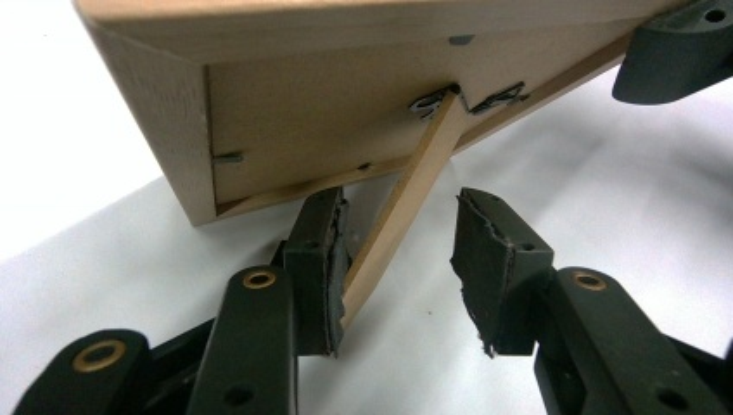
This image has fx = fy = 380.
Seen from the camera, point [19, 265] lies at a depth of 121 millimetres.
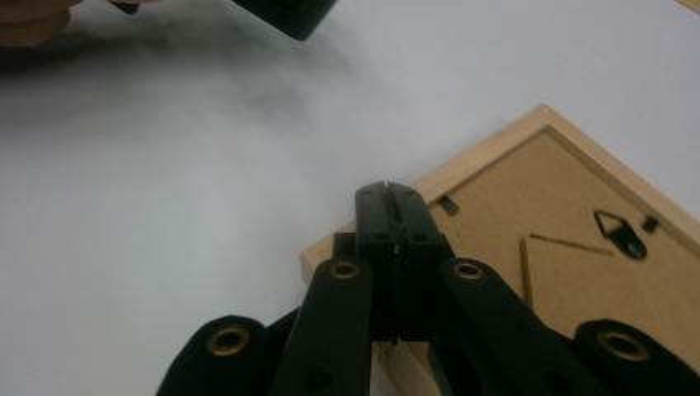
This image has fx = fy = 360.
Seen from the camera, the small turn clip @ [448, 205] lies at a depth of 143 millimetres.
